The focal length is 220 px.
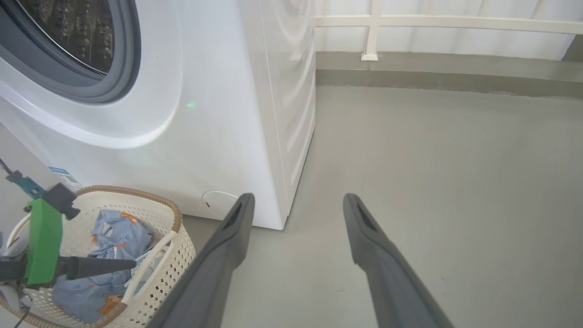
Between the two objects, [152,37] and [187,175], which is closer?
[152,37]

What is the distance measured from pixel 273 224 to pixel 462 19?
1.00m

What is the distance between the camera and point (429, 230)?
1.505 ft

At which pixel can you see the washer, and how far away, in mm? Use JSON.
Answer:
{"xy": [219, 114], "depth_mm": 282}

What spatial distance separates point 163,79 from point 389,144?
1.976ft

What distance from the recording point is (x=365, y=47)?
38.76 inches

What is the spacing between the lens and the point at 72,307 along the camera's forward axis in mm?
349

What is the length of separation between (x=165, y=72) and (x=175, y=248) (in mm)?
257

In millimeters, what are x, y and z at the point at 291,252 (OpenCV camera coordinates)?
(3, 177, 448)

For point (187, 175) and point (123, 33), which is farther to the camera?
point (187, 175)

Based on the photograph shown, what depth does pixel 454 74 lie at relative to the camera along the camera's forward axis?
865 mm

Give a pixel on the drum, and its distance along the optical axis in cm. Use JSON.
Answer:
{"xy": [68, 32], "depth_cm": 40.7}

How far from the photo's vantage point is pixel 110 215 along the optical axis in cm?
46.2

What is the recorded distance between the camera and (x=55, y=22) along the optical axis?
0.39 metres

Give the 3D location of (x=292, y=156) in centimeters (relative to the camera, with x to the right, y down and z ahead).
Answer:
(0.5, -1.5, 45.4)

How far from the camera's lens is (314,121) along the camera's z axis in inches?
28.57

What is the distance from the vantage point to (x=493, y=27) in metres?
0.79

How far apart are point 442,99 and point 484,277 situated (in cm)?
68.6

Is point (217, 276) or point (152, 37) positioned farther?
point (152, 37)
